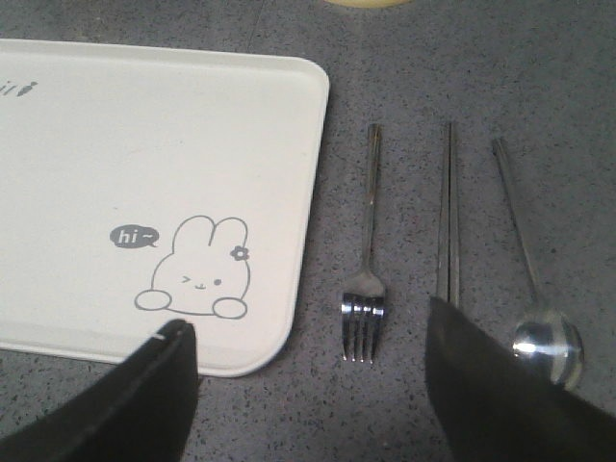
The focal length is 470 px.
### Of the spoon near (x=541, y=328) or the fork near (x=366, y=279), which one would someone be wrong to call the one on the left in this photo? Answer in JSON.
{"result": "the spoon"}

### If this image were a map with north pointing up, which of the spoon near (x=541, y=328) or the chopsticks near (x=449, y=213) would lie further north? Answer in JSON.
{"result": "the chopsticks"}

### With zero at the image's left edge, would a horizontal ruler reading at the spoon near (x=541, y=328) exceed one at the fork near (x=366, y=279)? Answer in JSON.
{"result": "yes"}

